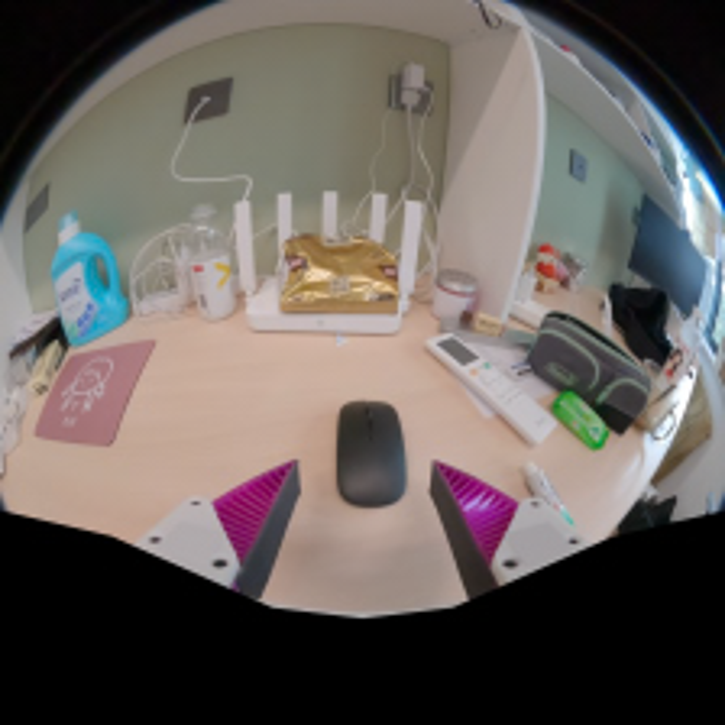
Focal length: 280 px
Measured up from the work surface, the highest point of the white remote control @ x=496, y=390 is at 0.021 metres.
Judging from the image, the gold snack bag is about 0.138 metres long.
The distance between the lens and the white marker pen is 0.204 metres.
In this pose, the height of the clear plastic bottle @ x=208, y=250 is 0.170 metres.
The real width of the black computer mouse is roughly 0.053 metres.
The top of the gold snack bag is 0.121 metres above the work surface.
